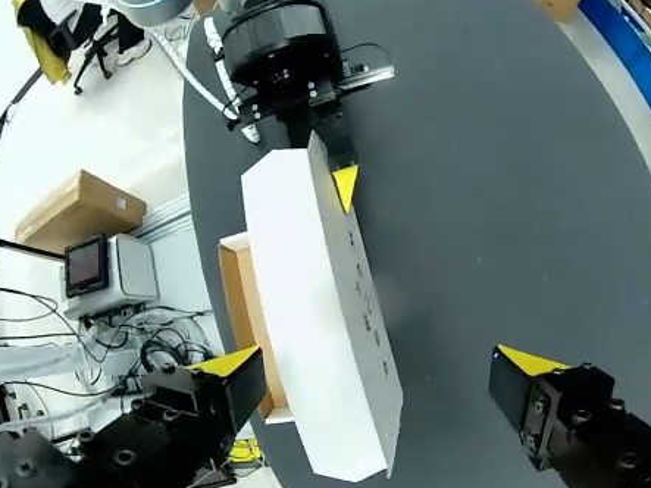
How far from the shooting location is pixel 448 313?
12.22 inches

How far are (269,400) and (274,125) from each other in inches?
13.14

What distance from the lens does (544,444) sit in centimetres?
5.4

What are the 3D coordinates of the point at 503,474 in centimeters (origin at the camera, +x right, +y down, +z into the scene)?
(20.4, 29.1, 25.7)

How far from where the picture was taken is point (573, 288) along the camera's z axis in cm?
28.8

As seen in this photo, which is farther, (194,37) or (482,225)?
(194,37)

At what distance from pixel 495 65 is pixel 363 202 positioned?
0.31 metres

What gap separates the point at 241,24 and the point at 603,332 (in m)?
0.49

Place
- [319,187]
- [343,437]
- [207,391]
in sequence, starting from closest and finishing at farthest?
[207,391]
[343,437]
[319,187]

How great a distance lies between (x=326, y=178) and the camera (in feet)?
0.67

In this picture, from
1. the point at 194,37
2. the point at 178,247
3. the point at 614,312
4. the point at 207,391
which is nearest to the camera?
the point at 207,391

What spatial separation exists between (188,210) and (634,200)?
137.1 centimetres

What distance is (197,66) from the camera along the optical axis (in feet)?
1.43

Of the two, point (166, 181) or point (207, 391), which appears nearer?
point (207, 391)

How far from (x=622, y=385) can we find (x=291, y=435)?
45.3 cm

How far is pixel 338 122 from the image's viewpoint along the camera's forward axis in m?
0.23

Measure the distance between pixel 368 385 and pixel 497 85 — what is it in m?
0.43

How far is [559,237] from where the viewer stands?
0.996 ft

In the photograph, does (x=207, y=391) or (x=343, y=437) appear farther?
(x=343, y=437)

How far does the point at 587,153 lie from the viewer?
1.034ft

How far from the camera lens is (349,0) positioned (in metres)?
0.42

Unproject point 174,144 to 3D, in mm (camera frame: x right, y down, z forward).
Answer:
(-744, -464, 1311)

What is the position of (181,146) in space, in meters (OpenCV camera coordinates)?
(-0.694, -0.449, 1.300)
